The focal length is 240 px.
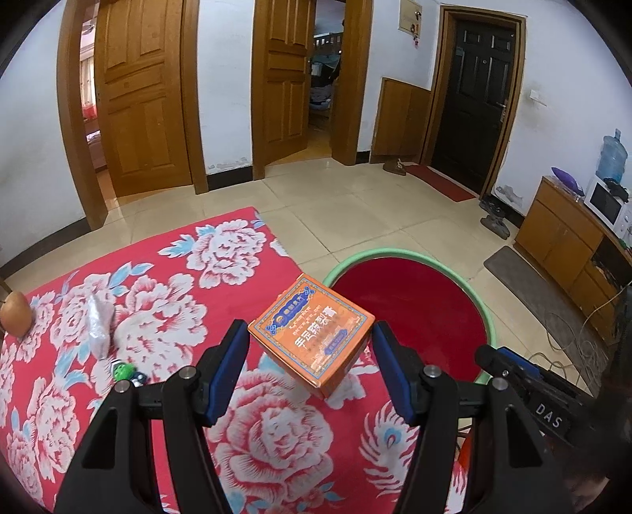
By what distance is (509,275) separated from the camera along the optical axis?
112.1 cm

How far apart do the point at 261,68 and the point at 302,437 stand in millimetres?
1813

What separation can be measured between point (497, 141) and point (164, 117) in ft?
9.391

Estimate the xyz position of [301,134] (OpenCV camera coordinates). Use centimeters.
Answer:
(-11.8, -131.5, 227.5)

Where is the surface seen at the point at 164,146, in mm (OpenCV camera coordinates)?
(-1122, -874, 1438)

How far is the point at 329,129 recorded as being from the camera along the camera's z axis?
3.010 metres

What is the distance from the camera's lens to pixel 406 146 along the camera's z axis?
226.9 centimetres

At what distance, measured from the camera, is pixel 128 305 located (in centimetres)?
22.7

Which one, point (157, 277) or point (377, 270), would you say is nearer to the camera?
point (157, 277)

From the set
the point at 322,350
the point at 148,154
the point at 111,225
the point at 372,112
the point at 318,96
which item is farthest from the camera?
the point at 318,96

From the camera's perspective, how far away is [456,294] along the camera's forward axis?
322 millimetres

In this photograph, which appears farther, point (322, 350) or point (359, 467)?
point (359, 467)

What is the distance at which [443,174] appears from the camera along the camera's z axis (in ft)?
7.562

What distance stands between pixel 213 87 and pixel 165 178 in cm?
83.4

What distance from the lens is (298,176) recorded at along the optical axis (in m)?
1.858

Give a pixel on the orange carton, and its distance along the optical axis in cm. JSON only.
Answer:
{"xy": [314, 332], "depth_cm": 11.1}

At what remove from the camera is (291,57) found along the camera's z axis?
1.561 m

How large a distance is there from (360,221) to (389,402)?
131.2 cm
